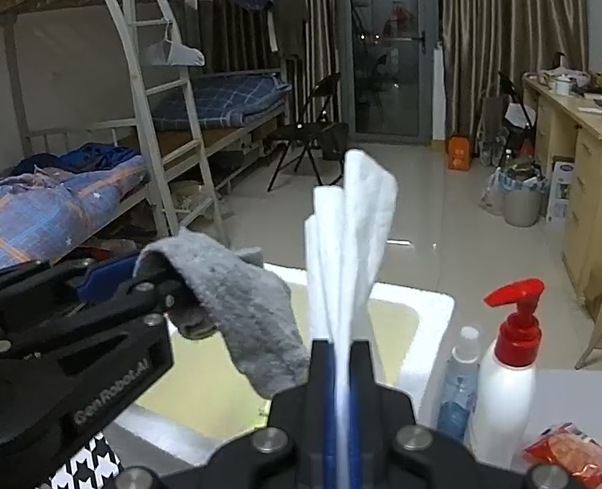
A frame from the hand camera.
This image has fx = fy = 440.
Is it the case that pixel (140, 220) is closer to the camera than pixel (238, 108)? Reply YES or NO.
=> YES.
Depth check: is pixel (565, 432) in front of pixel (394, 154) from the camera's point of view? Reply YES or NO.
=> YES.
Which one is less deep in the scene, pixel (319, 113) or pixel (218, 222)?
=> Pixel (218, 222).
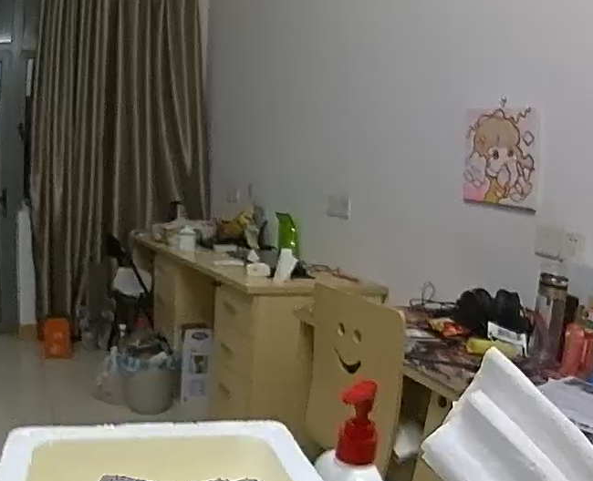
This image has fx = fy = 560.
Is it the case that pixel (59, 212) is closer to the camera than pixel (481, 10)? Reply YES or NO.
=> NO.
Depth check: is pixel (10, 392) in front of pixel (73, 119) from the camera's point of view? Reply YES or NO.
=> YES.
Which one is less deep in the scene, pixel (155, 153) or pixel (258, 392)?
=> Pixel (258, 392).
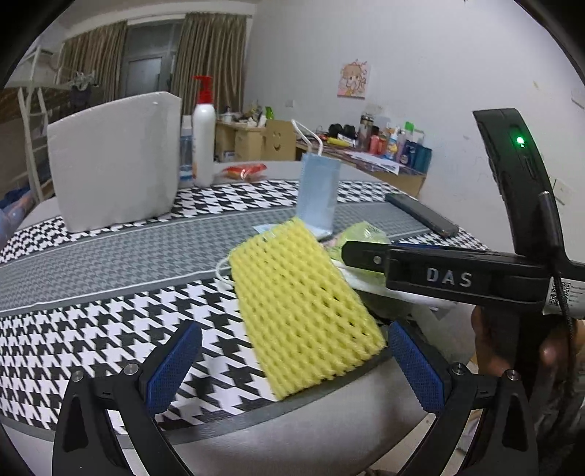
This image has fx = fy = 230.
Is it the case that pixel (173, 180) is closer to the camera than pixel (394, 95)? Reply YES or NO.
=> YES.
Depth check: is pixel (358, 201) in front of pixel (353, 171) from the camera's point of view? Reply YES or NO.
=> YES.
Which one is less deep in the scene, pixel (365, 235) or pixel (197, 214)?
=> Pixel (365, 235).
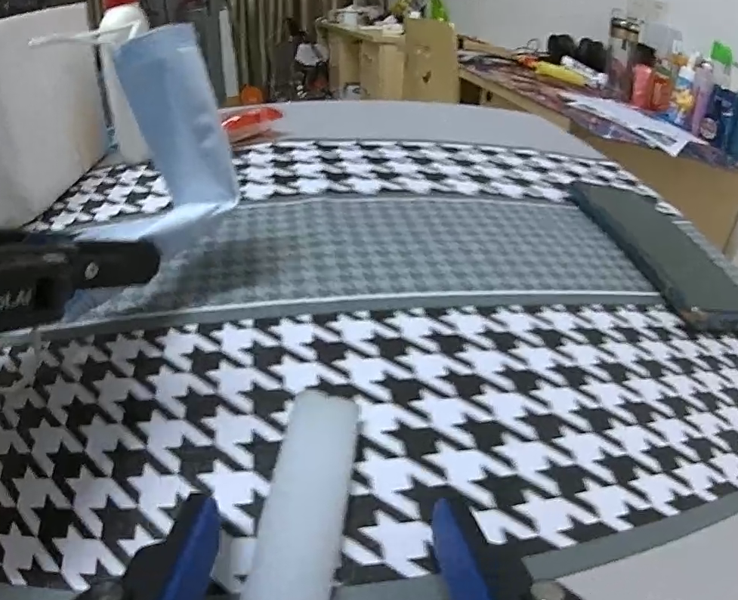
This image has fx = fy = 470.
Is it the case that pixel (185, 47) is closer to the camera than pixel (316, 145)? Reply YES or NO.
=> YES.
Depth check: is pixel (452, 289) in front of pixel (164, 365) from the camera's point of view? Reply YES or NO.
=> NO.
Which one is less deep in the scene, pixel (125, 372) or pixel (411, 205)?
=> Pixel (125, 372).
